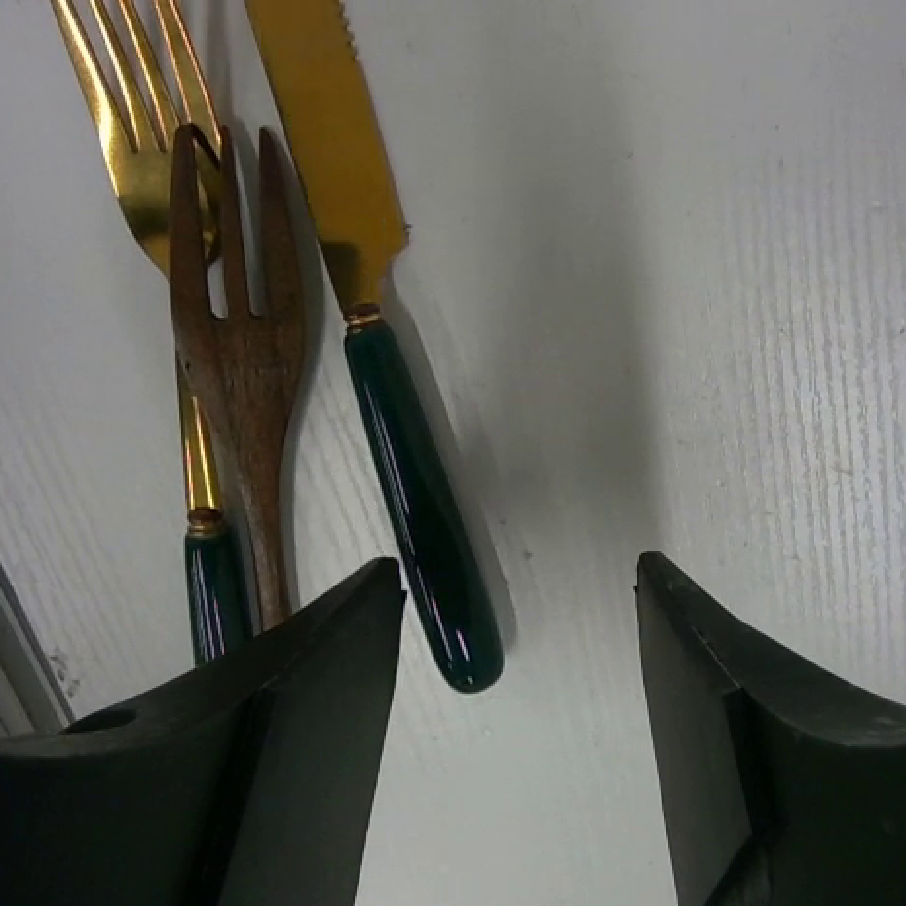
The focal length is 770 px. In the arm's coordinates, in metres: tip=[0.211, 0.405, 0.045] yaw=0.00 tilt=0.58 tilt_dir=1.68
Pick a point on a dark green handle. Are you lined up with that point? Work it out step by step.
Dark green handle: at (449, 589)
Spot straight below the gripper: (526, 539)
Offset right in the image ≈ -0.016 m
Offset up in the image ≈ -0.009 m
Image right, in the arm's axes = (cos(yaw), sin(yaw)) = (cos(0.00), sin(0.00)) = (1.000, 0.000)
Image up, in the arm's axes = (-sin(yaw), cos(yaw)) = (0.000, 1.000)
Move = offset right · image right + offset up · image up = -0.016 · (1.000, 0.000) + (-0.009) · (0.000, 1.000) = (-0.016, -0.009) m
Target = tip + move = (0.211, 0.405) + (-0.016, -0.009) = (0.195, 0.396) m
Length of the move = √((-0.016)² + (-0.009)²) = 0.018 m
Lined up (within 0.02 m)? 0.018 < 0.02, so yes
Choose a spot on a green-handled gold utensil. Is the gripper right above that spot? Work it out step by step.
Green-handled gold utensil: at (137, 131)
Spot straight below the gripper: (526, 539)
Offset right in the image ≈ -0.071 m
Offset up in the image ≈ 0.082 m
Image right, in the arm's axes = (cos(yaw), sin(yaw)) = (cos(0.00), sin(0.00)) = (1.000, 0.000)
Image up, in the arm's axes = (-sin(yaw), cos(yaw)) = (0.000, 1.000)
Move = offset right · image right + offset up · image up = -0.071 · (1.000, 0.000) + 0.082 · (0.000, 1.000) = (-0.071, 0.082) m
Target = tip + move = (0.211, 0.405) + (-0.071, 0.082) = (0.140, 0.487) m
Length of the move = √((-0.071)² + 0.082²) = 0.108 m
Lined up (within 0.02 m)? 0.108 ≥ 0.02, so no
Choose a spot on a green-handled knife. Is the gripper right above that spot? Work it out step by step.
Green-handled knife: at (314, 73)
Spot straight below the gripper: (526, 539)
Offset right in the image ≈ -0.036 m
Offset up in the image ≈ 0.091 m
Image right, in the arm's axes = (cos(yaw), sin(yaw)) = (cos(0.00), sin(0.00)) = (1.000, 0.000)
Image up, in the arm's axes = (-sin(yaw), cos(yaw)) = (0.000, 1.000)
Move = offset right · image right + offset up · image up = -0.036 · (1.000, 0.000) + 0.091 · (0.000, 1.000) = (-0.036, 0.091) m
Target = tip + move = (0.211, 0.405) + (-0.036, 0.091) = (0.175, 0.496) m
Length of the move = √((-0.036)² + 0.091²) = 0.098 m
Lined up (within 0.02 m)? 0.098 ≥ 0.02, so no
